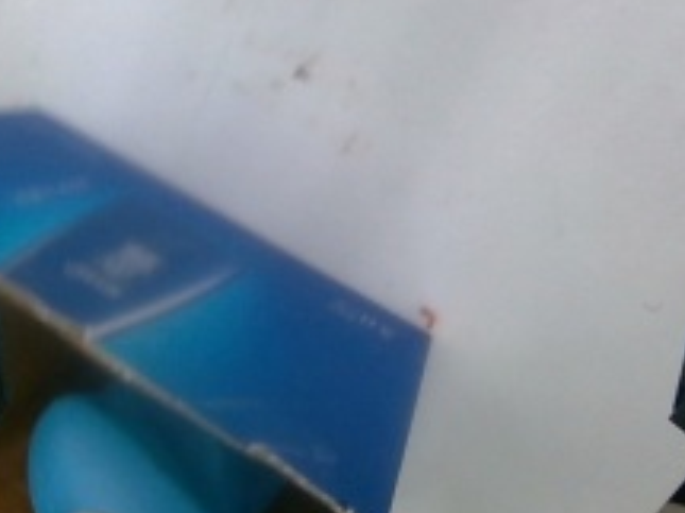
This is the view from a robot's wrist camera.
> Estimate the distance that separates point [476, 97] and the blue plastic bottle at [144, 501]. Measure in m. Leave out the unit.
0.22
> Estimate the distance between the camera and the blue plastic bottle at [144, 501]. Measure in m. Leave out the unit.
0.21
> How far is point [680, 81] located from point [638, 272], in m? Leave out the unit.
0.09
> distance from camera to point [498, 485], in m? Leave out the unit.
0.37
> Measure how far point [352, 291] and point [473, 55] are from each other. Measure in m. Leave out the unit.
0.13
> Say the depth of point [638, 272]. Measure in m. Leave out the unit.
0.33
> How far is point [680, 81] from where the picture was taken, in m? Leave out the unit.
0.31
